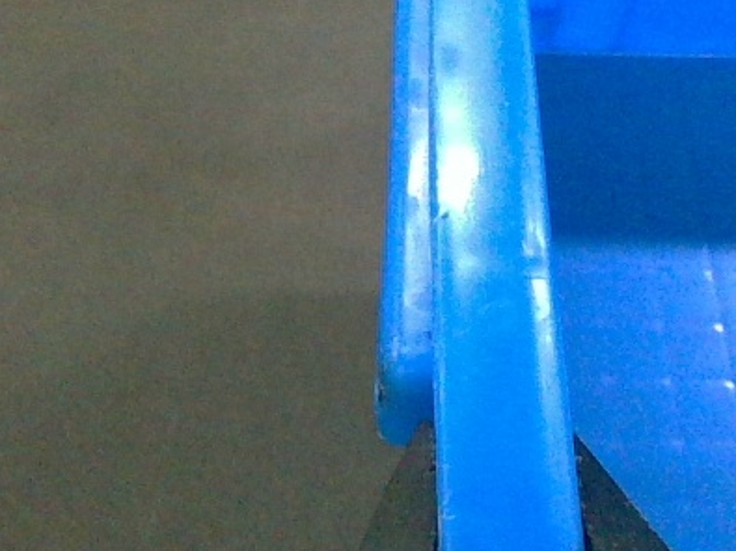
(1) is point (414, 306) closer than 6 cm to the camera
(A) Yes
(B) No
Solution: B
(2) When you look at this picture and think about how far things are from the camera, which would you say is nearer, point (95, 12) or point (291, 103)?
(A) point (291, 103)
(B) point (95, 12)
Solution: A
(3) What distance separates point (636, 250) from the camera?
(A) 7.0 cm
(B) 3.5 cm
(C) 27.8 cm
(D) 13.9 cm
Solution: C
